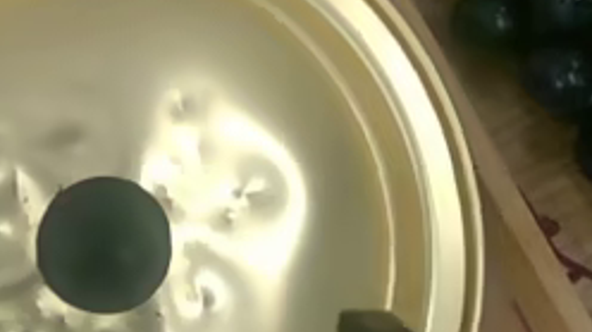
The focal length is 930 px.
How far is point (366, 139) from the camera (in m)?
0.213
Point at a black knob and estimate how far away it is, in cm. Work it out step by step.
Location: (101, 242)
Edges: (102, 175), (102, 314)
Apparent size = 314 - 175 = 139 px
Real size ~ 2.5 cm
Depth = focal length * real size / apparent size = 930 * 2.5 / 139 = 16.7 cm
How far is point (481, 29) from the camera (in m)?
0.260
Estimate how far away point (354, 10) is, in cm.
21.2
